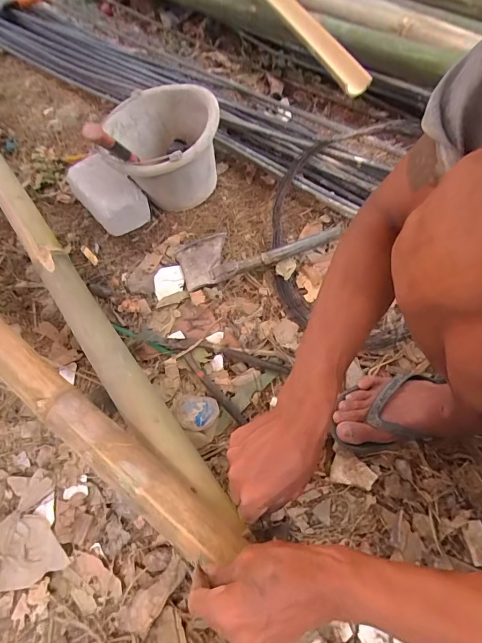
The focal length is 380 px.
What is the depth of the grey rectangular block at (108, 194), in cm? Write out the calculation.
Opposite edges: (80, 160), (138, 228)
Real size ~ 19.8 cm
Apparent size = sqrt((138 - 80)**2 + (228 - 160)**2) = 89 px
Depth = focal length * real size / apparent size = 380 * 19.8 / 89 = 84.5 cm
